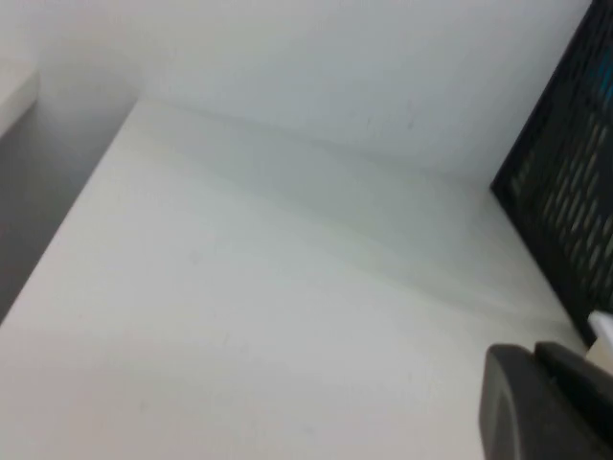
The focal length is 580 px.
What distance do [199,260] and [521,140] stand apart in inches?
14.74

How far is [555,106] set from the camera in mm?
551

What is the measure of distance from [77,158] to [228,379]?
40.6 cm

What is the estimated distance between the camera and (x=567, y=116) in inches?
20.80

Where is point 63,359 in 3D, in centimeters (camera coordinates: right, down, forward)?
(-12.2, 6.2, 29.8)

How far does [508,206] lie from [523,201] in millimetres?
28

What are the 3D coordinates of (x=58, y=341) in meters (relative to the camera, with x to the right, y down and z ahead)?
(-0.128, 0.055, 0.307)

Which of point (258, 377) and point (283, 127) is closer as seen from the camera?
point (258, 377)

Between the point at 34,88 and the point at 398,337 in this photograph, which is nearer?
the point at 398,337

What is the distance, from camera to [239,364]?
1.084 ft

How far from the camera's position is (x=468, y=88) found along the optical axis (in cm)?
57.8

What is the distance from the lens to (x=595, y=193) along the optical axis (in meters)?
0.470

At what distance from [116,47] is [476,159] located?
0.384 meters

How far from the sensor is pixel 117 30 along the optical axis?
54.7 centimetres

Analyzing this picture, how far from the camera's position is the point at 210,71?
570 millimetres

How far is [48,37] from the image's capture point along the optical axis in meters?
0.552

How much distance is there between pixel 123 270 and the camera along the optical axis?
1.209ft

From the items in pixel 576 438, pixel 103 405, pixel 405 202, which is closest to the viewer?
pixel 576 438

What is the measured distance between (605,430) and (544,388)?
10 mm

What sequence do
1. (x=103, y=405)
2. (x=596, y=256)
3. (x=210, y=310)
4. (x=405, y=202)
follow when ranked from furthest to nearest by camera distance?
(x=405, y=202) → (x=596, y=256) → (x=210, y=310) → (x=103, y=405)

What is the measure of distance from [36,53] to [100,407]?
413 millimetres

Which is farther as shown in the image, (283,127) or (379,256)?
(283,127)

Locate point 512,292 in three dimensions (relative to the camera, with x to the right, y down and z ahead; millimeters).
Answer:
(176, 46, 487)
